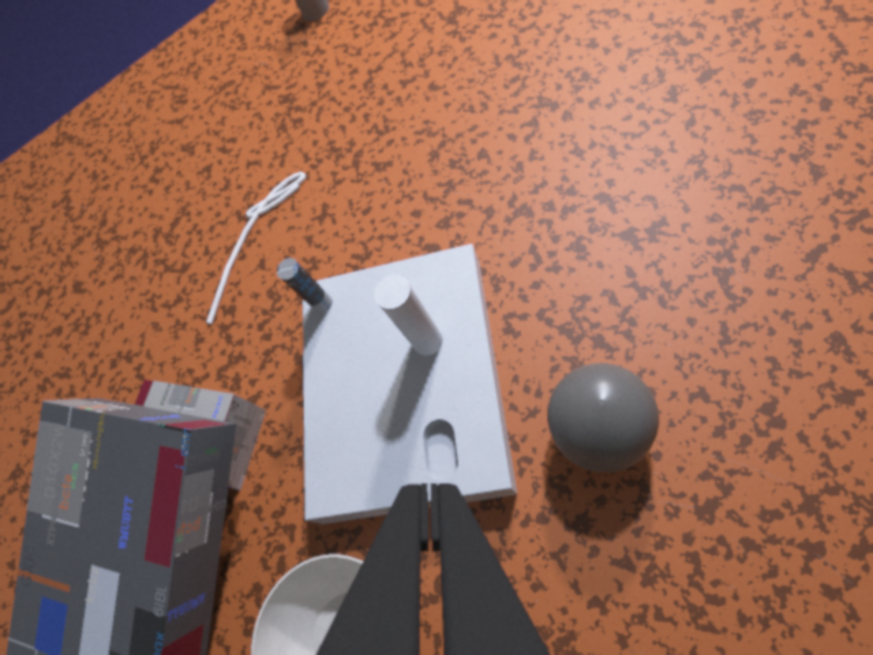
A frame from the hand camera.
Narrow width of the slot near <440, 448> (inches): 0.7
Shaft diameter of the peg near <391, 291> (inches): 0.8
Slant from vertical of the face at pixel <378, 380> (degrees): 90
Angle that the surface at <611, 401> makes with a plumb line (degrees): 81
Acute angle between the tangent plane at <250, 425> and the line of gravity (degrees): 0
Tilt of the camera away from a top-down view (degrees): 28
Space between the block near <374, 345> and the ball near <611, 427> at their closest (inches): 1.0
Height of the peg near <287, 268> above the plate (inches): 2.0
